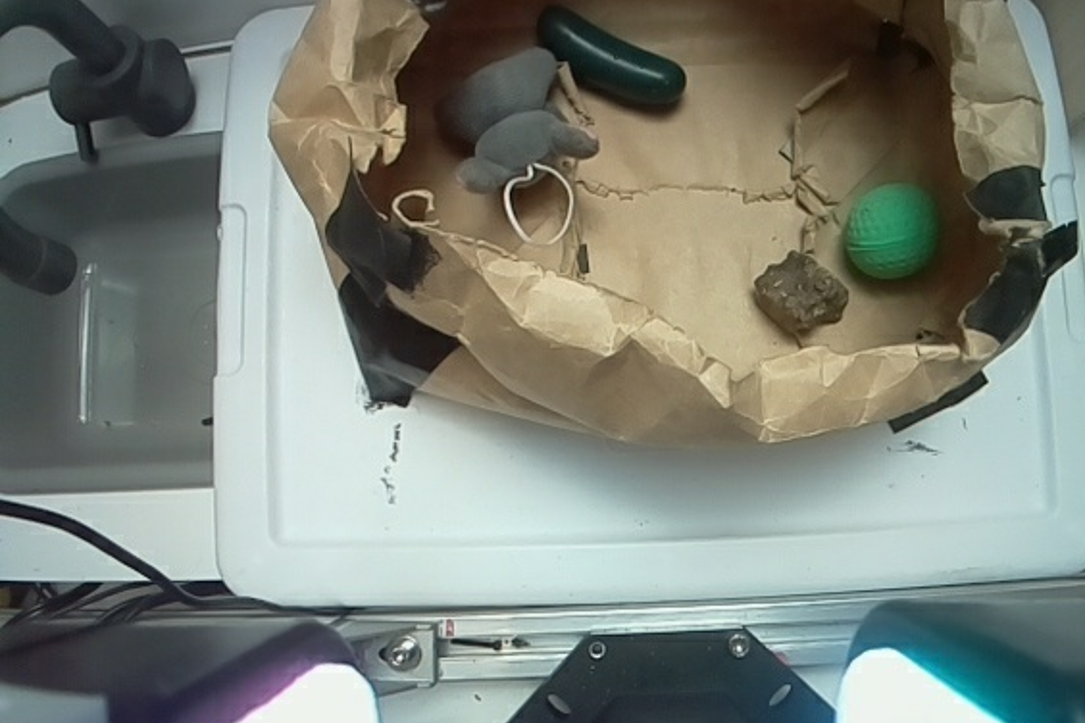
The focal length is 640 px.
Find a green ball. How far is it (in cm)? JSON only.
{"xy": [893, 233], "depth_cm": 26.5}
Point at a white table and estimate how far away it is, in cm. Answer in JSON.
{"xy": [655, 495], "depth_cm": 28.8}
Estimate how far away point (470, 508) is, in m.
0.290
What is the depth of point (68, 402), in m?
0.305
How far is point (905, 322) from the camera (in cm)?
28.8
